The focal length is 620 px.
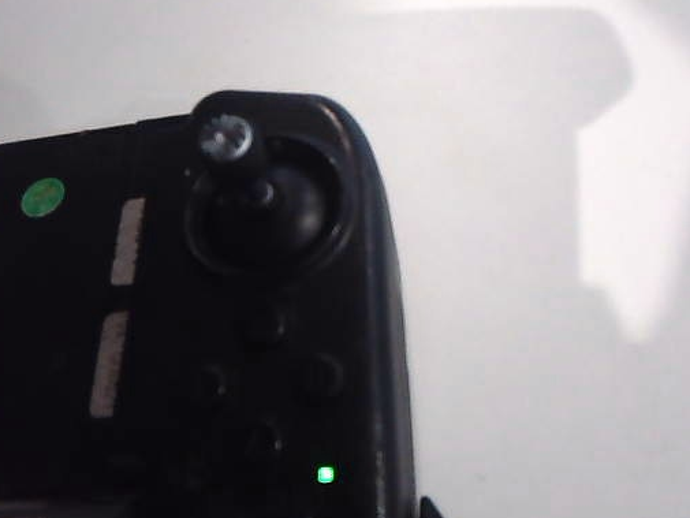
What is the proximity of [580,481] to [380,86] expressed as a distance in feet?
0.345

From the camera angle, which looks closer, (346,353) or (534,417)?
(346,353)

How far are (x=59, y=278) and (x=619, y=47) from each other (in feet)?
0.456

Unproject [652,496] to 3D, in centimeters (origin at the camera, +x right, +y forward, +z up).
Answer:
(5.4, 11.1, -4.2)

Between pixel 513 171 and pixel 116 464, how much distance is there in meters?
0.103

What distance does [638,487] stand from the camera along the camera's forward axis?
0.367 ft

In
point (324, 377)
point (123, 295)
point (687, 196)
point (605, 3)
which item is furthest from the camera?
point (605, 3)

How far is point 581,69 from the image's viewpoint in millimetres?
154

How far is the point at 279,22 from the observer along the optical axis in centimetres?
18.3

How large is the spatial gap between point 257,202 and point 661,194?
0.295 ft

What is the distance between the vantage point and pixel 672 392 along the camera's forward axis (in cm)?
11.8

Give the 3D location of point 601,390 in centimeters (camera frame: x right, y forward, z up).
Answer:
(4.9, 12.0, -2.5)

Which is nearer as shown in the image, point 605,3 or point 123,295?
point 123,295

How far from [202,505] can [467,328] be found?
0.067 meters

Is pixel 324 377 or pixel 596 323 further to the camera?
pixel 596 323

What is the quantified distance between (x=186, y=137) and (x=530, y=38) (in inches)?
3.67

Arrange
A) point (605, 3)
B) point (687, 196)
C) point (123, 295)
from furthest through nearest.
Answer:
point (605, 3)
point (687, 196)
point (123, 295)

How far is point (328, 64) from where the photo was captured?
6.76 inches

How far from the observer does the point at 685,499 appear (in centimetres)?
11.0

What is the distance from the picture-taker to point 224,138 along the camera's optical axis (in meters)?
0.089

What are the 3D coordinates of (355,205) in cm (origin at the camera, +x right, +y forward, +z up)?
(0.2, 10.2, 0.9)

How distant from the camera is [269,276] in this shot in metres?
0.100

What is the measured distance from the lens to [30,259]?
0.124m
